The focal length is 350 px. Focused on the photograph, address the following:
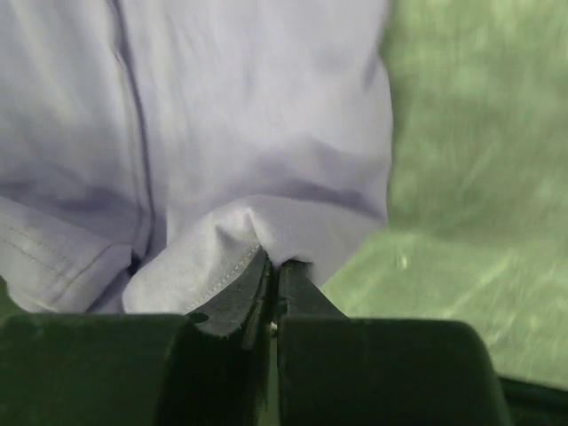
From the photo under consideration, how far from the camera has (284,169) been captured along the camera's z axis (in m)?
0.177

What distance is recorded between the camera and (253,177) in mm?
186

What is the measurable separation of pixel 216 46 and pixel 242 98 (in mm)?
26

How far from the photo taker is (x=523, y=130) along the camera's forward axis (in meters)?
0.159

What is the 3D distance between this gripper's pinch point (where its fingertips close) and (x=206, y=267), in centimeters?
3.1

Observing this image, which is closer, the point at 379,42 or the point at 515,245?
the point at 379,42

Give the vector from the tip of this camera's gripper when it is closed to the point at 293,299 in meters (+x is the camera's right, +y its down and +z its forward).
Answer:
(0.006, 0.004, -0.061)

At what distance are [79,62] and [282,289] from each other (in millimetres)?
167

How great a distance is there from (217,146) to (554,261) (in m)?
0.192

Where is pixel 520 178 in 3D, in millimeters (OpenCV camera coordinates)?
(112, -16, 169)

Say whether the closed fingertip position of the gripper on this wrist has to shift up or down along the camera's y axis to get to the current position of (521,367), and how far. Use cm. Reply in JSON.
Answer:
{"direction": "down", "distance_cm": 8.3}

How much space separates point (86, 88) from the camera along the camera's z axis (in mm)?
185

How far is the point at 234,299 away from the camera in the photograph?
0.292 feet

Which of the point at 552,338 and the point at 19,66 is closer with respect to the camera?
the point at 19,66

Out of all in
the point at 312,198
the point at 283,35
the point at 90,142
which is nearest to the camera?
the point at 283,35

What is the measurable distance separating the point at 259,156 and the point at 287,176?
0.70 inches

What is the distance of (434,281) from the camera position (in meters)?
0.204

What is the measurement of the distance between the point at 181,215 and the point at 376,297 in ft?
0.428

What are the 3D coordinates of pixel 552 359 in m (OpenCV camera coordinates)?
(0.165, 0.094, 0.218)

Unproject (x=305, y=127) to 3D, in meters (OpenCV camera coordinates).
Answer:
(0.007, -0.040, 0.166)

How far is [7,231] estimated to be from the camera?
0.198 m

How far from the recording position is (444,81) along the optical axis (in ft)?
0.509

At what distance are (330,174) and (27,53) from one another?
6.58 inches

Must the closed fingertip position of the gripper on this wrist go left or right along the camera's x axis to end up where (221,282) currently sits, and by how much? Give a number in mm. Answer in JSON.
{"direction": "left", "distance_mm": 24}

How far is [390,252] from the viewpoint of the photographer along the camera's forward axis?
7.87 inches

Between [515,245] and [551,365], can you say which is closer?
[515,245]

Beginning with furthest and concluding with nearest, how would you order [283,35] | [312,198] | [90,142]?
1. [90,142]
2. [312,198]
3. [283,35]
